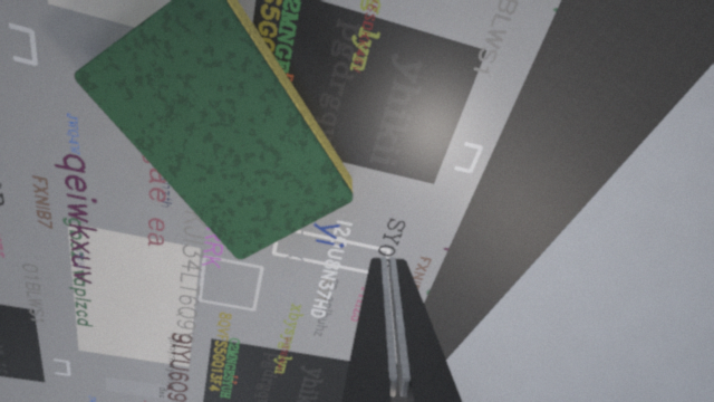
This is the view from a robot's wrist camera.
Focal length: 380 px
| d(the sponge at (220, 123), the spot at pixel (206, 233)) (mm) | 82 |
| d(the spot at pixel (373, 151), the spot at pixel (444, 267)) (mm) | 93 |
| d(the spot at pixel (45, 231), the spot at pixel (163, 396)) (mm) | 152 |
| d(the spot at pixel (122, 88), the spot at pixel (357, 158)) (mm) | 112 |
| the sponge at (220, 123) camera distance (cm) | 17 |
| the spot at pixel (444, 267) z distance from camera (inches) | 10 |
